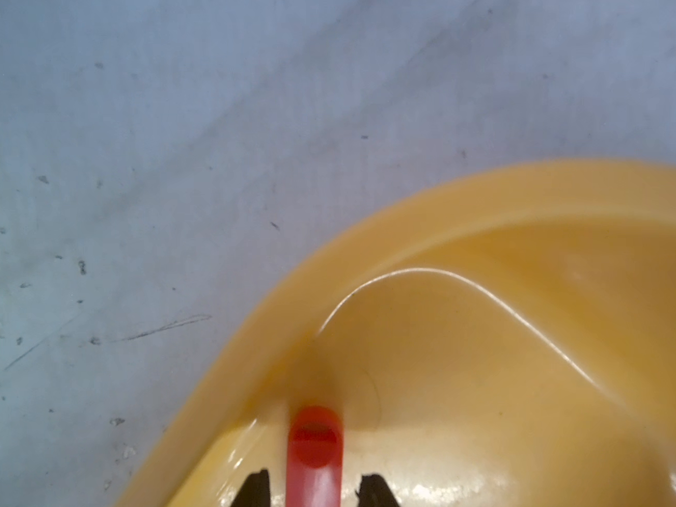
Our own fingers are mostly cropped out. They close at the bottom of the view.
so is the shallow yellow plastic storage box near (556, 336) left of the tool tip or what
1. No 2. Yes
1. No
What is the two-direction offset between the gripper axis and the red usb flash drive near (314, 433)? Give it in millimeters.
Left by 2 mm; up by 9 mm
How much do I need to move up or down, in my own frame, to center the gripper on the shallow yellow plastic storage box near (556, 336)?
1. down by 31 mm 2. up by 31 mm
2. up by 31 mm
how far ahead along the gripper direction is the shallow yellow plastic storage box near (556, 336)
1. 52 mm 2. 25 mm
2. 25 mm
